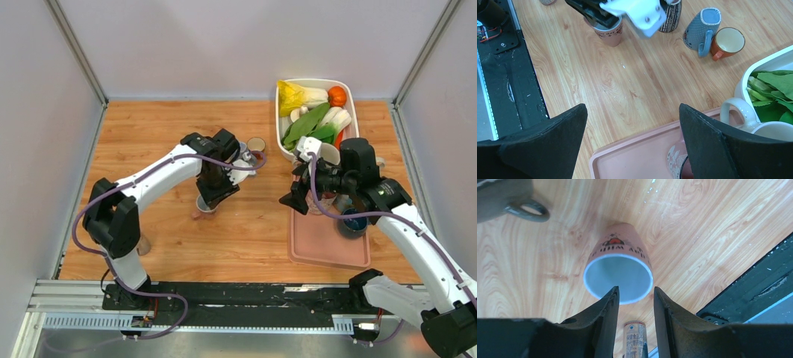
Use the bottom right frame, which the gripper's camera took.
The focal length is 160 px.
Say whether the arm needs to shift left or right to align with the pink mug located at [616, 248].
left
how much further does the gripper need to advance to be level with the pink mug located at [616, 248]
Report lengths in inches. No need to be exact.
1 inch
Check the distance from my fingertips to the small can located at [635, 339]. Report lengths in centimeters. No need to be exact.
22 centimeters
